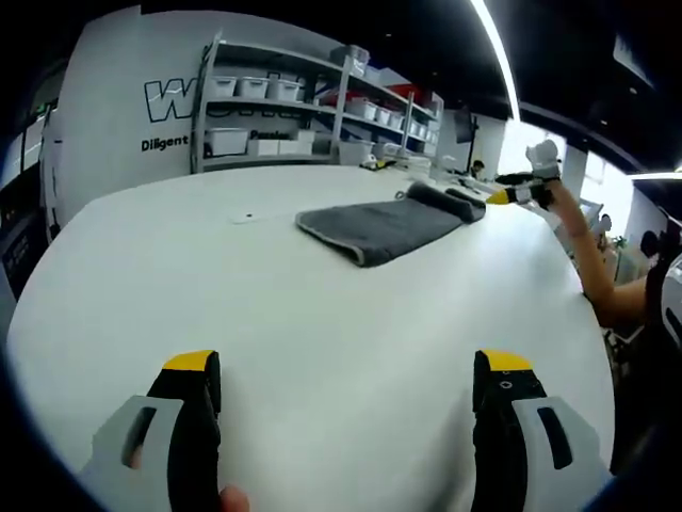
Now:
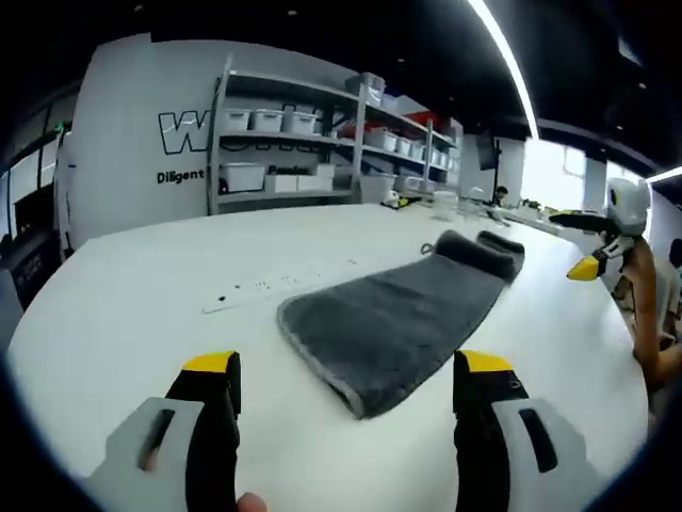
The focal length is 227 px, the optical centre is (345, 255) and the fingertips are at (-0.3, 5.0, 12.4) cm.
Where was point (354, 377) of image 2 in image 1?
[354, 242]
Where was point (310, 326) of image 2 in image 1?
[320, 224]
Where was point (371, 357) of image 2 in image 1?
[363, 238]
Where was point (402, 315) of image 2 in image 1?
[383, 224]
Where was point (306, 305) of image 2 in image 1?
[315, 214]
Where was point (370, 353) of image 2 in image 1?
[362, 236]
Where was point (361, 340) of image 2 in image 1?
[356, 231]
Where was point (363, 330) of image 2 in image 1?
[357, 227]
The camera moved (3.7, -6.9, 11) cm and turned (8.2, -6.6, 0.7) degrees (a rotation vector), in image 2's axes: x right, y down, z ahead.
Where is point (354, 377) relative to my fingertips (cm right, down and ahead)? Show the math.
Match in image 1: (354, 242)
Lens distortion: too large to triangulate
Estimated depth ≈ 15.8 cm
Right of the camera ≈ 0.7 cm
Down from the camera ≈ 9.4 cm
From the fingertips = (right, down, depth) − fingertips = (0.7, 9.4, 15.8) − (-0.3, 5.0, 12.4) = (1.0, 4.4, 3.4) cm
Between the fingers? no
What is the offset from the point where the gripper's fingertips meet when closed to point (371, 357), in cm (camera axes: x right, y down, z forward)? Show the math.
Match in image 1: (363, 238)
Lens distortion: too large to triangulate
Estimated depth ≈ 17.8 cm
Right of the camera ≈ 2.2 cm
Down from the camera ≈ 8.7 cm
From the fingertips = (right, down, depth) − fingertips = (2.2, 8.7, 17.8) − (-0.3, 5.0, 12.4) = (2.5, 3.7, 5.4) cm
Between the fingers? no
